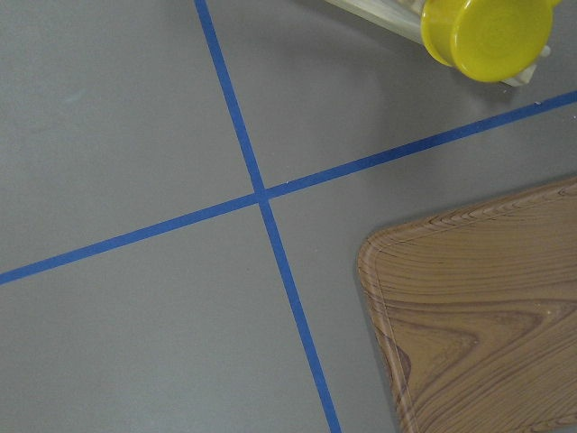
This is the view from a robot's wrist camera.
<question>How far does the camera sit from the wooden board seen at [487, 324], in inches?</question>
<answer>The depth of the wooden board seen at [487, 324] is 14.7 in.</answer>
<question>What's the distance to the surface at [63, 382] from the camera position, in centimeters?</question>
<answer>The surface at [63, 382] is at a depth of 40.7 cm.</answer>
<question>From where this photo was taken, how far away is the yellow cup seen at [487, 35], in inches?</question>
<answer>The yellow cup seen at [487, 35] lies at roughly 11.0 in from the camera.</answer>
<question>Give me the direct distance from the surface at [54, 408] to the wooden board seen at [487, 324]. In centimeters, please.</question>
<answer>The vector from the surface at [54, 408] to the wooden board seen at [487, 324] has a length of 41.8 cm.</answer>
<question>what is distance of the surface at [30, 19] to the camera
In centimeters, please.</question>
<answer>Measured from the camera, the surface at [30, 19] is 39.5 cm away.</answer>
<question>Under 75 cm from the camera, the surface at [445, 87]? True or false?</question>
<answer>true</answer>
